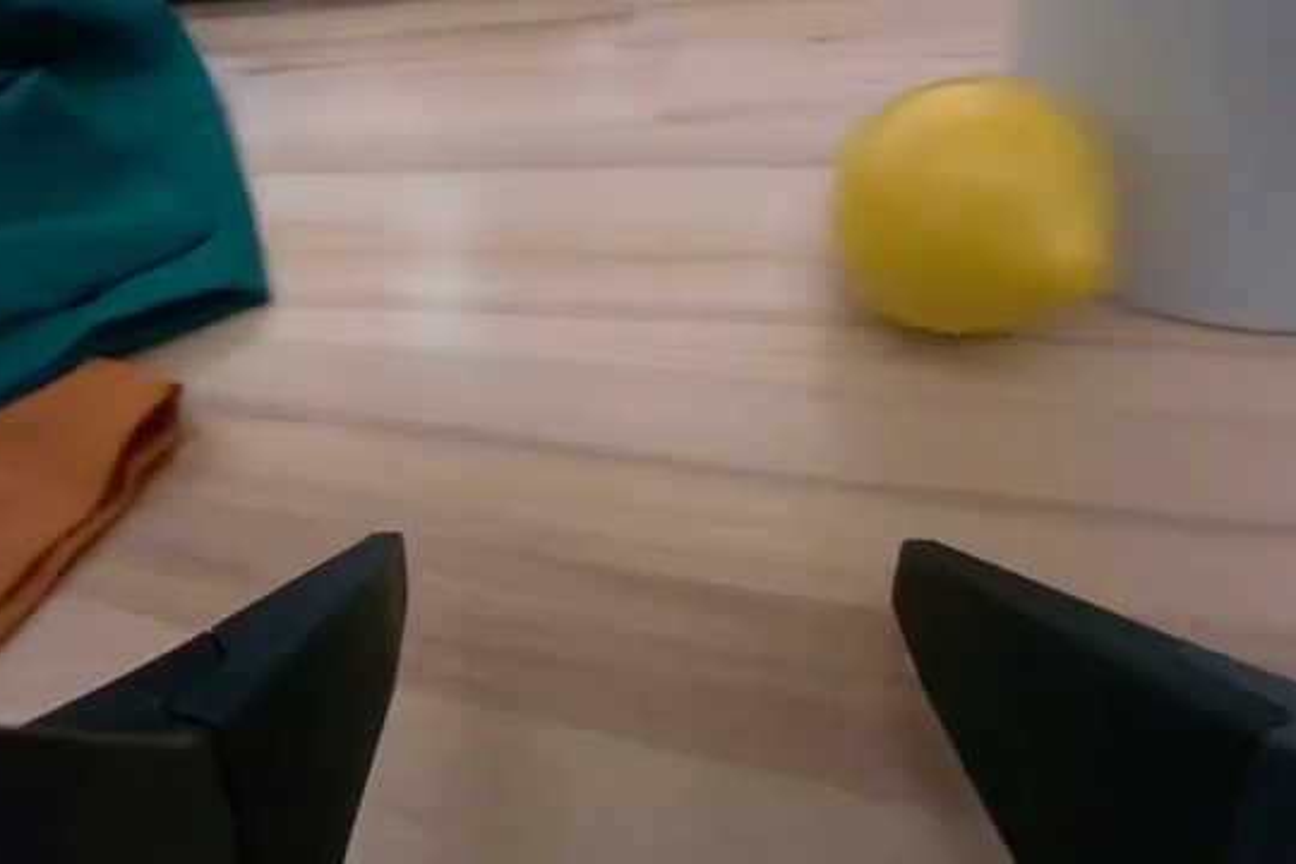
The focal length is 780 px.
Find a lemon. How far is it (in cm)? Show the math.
Location: (973, 200)
Endpoints: (973, 80), (973, 332)
Size in pixels = 332 - 80 = 252 px
Physical size ~ 4.4 cm
Depth = focal length * physical size / size in pixels = 780 * 4.4 / 252 = 13.6 cm
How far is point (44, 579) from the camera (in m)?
0.155
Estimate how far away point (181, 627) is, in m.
0.146
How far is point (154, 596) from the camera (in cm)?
15.1
